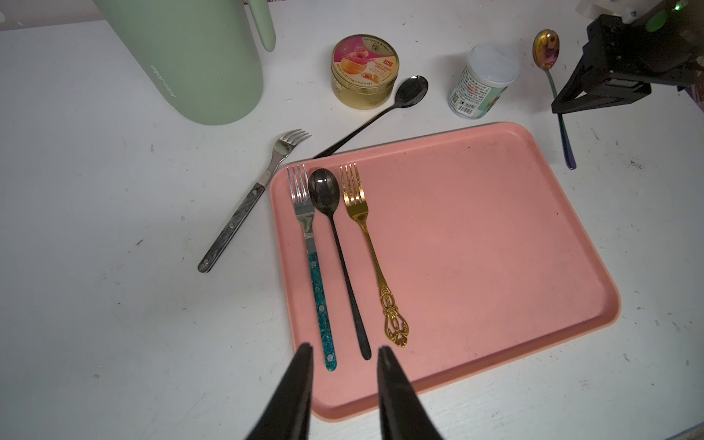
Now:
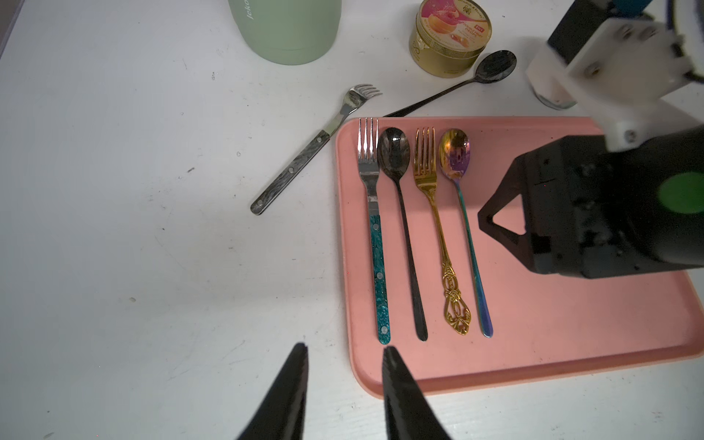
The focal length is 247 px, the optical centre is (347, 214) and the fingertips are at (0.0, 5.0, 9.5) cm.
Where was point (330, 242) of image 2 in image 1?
[275, 285]
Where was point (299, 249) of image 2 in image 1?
[248, 297]
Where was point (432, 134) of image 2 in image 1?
[355, 168]
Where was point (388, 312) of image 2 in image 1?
[332, 340]
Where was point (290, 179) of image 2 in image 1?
[232, 234]
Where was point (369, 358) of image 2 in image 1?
[321, 386]
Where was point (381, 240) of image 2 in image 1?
[320, 275]
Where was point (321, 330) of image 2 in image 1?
[275, 368]
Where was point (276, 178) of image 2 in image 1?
[219, 236]
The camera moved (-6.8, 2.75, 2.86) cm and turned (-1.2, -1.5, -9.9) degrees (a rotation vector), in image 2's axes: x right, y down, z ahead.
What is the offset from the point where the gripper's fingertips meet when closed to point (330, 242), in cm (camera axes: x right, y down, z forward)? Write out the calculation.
Same point in image 1: (275, 285)
Lens distortion: small
Without the rotation = (275, 285) rotated by (1.2, 1.5, 9.9) degrees = (272, 266)
Parallax in x = 272 - 330 = -58 px
Pixels from centre = 272 - 347 = -75 px
Depth = (focal length * move right - pixels from centre * move ahead) / parallax = (247 * (-6.8) - (-75) * 2.86) / (-58) = (-1679.6 - (-214.5)) / (-58) = -1465.1 / (-58) = 25.3 cm
Right of the camera ≈ -1.8 cm
Down from the camera ≈ 2.7 cm
Offset = (right, down, depth) - fingertips = (-1.8, 2.7, 25.3) - (0.0, 5.0, 9.5) = (-1.8, -2.3, 15.8) cm
If I closed now, would that point be between the fingertips? no
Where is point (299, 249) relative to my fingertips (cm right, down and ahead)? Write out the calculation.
Same point in image 1: (248, 297)
Lens distortion: small
Without the rotation = (248, 297) rotated by (1.2, 1.5, 9.9) degrees = (244, 273)
Parallax in x = 244 - 299 = -55 px
Pixels from centre = 244 - 347 = -103 px
Depth = (focal length * move right - pixels from centre * move ahead) / parallax = (247 * (-6.8) - (-103) * 2.86) / (-55) = (-1679.6 - (-294.58)) / (-55) = -1385.02 / (-55) = 25.2 cm
Right of the camera ≈ -4.9 cm
Down from the camera ≈ 3.3 cm
Offset = (right, down, depth) - fingertips = (-4.9, 3.3, 25.2) - (0.0, 5.0, 9.5) = (-4.9, -1.7, 15.7) cm
If I closed now, would that point be between the fingertips? no
